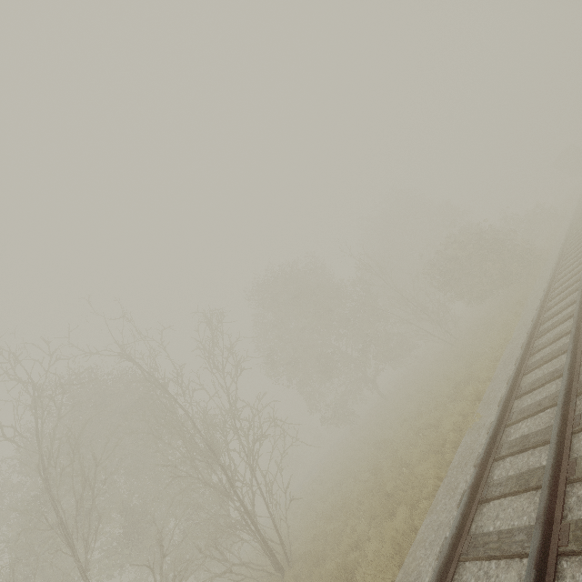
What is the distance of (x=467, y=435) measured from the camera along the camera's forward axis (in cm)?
771

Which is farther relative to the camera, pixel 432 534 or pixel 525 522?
pixel 432 534

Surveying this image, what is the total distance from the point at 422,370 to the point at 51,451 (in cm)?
2292

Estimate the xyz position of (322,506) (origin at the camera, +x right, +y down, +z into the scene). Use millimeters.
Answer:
(1570, 10763, 14562)

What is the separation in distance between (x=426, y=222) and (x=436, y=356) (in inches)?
949

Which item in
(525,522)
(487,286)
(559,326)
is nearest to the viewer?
(525,522)

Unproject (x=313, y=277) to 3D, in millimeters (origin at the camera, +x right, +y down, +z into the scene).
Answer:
(2402, -1422, 31375)

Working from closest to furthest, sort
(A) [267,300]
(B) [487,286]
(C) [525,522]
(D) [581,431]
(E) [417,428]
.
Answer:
1. (C) [525,522]
2. (D) [581,431]
3. (E) [417,428]
4. (B) [487,286]
5. (A) [267,300]

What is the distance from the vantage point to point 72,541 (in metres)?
9.28

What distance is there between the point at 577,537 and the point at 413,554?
351 cm

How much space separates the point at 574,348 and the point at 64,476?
871 inches

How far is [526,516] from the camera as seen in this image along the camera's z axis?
3.90 m

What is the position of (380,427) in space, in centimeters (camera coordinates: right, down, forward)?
(554, 846, 1798)

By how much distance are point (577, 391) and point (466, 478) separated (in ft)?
8.56

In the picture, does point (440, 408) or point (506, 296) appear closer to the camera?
point (440, 408)

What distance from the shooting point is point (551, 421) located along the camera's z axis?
5082 mm

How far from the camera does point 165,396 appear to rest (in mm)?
14758

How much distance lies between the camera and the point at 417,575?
4.98 m

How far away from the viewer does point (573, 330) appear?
6551mm

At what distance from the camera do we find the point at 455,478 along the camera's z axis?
21.2ft

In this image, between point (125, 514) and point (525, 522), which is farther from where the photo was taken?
point (125, 514)
